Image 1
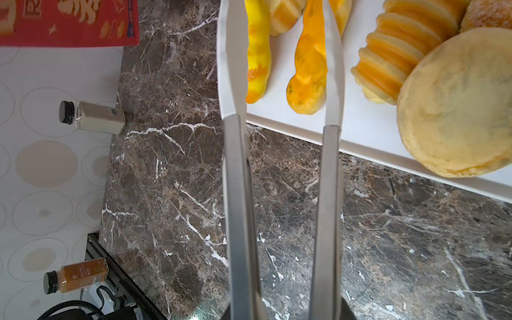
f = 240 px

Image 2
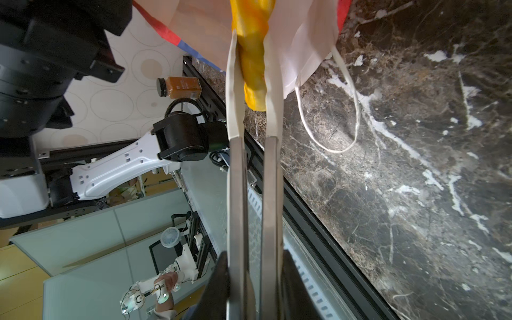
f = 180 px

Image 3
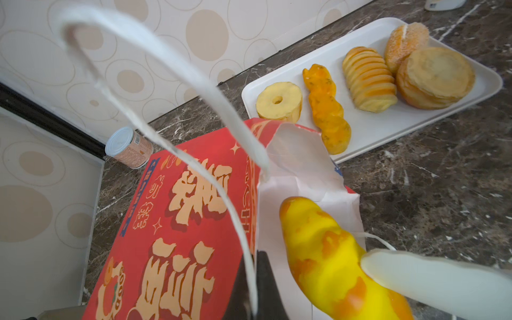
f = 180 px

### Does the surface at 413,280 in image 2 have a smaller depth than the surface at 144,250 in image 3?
No

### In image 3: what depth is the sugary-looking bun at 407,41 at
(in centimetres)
30.8

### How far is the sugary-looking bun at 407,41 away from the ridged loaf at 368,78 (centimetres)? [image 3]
8.9

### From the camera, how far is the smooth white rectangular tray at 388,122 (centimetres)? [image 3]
30.4

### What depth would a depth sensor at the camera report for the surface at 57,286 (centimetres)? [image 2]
216.2

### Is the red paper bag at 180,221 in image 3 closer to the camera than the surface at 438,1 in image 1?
Yes

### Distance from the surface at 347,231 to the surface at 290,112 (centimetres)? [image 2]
17.8

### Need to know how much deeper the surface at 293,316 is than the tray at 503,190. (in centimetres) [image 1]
12.0

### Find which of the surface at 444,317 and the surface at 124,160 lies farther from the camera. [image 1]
surface at 124,160

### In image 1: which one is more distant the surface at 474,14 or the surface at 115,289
surface at 115,289

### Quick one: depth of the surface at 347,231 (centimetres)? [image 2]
24.4

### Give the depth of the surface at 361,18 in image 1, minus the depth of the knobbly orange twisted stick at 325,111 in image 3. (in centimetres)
-6.4

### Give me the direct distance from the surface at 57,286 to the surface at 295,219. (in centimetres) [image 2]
336.7

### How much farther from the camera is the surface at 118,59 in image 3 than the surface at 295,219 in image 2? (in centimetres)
10.3

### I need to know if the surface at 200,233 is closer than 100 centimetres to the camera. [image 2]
Yes

